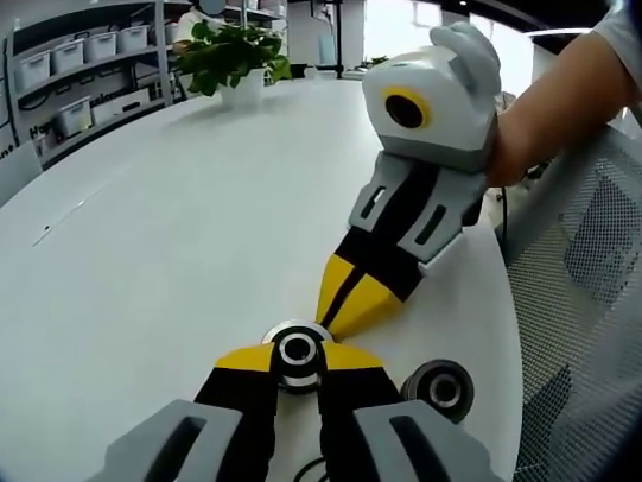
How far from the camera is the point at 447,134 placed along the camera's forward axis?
0.364ft

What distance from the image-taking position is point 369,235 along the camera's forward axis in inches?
6.08

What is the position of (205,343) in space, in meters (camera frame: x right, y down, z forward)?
(-0.074, 0.068, 0.143)

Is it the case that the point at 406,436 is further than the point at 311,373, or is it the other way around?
the point at 311,373

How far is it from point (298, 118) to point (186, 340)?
21.67 inches

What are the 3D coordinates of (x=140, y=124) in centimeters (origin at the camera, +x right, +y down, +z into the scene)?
(-68.4, -44.0, 70.0)

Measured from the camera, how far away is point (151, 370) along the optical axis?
0.121m

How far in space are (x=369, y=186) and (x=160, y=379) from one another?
19.2cm

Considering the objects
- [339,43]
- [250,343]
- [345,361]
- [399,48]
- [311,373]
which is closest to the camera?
[345,361]

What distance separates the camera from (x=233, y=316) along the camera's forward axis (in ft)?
0.528

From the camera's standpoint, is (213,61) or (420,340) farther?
(213,61)

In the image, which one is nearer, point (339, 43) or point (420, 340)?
point (420, 340)

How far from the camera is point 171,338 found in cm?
14.2

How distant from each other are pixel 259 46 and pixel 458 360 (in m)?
0.778

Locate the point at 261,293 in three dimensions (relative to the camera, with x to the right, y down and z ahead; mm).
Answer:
(-43, 39, 177)

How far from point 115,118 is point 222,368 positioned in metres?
2.373

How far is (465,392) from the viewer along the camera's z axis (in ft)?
0.335

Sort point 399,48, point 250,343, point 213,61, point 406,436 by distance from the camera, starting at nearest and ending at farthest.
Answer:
point 406,436 < point 250,343 < point 213,61 < point 399,48

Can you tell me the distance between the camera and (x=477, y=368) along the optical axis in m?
0.129

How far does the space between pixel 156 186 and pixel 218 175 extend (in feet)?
0.325

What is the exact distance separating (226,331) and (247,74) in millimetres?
707

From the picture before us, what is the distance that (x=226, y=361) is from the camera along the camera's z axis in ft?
0.287

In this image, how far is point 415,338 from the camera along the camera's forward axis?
0.494 ft
